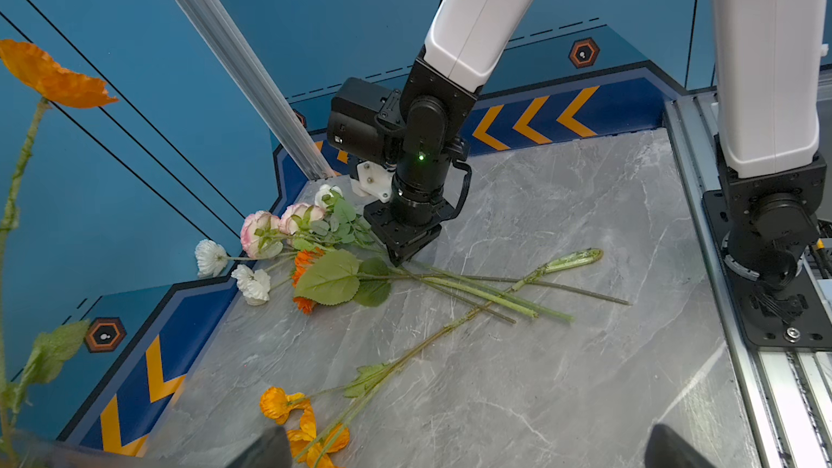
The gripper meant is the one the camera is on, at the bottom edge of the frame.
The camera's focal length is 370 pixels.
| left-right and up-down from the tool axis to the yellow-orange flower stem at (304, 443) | 178mm left, then 283mm down |
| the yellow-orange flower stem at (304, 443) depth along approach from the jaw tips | 206mm |
